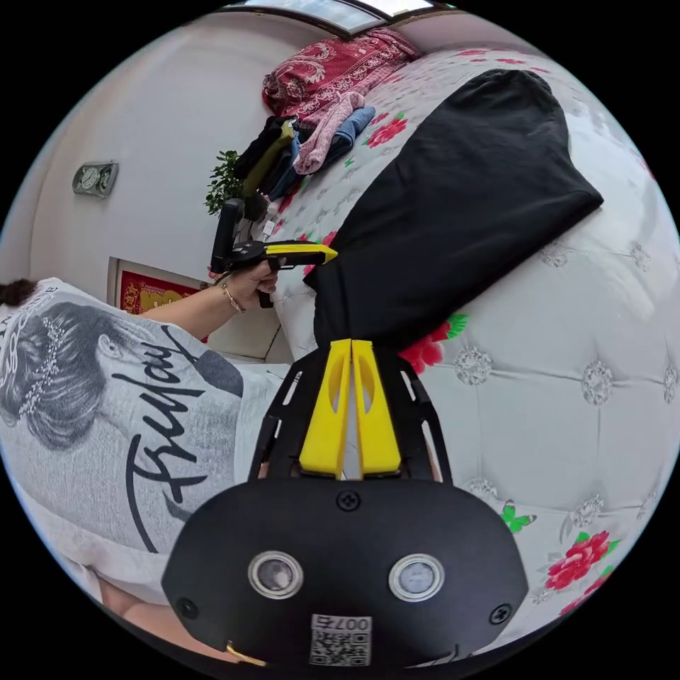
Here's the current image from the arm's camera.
The depth at the spot at pixel (477, 287) is 18.9 centimeters.
In this image, the depth of the spot at pixel (385, 440) is roughly 6.6 centimeters.
Relative to the camera, the spot at pixel (437, 342) sits at a depth of 21.9 centimeters.
Measured in 3D, the distance from the spot at pixel (165, 285) to the spot at pixel (477, 287) is 246.0 centimeters.
Looking through the camera, the spot at pixel (165, 285) is about 154.4 centimeters away.
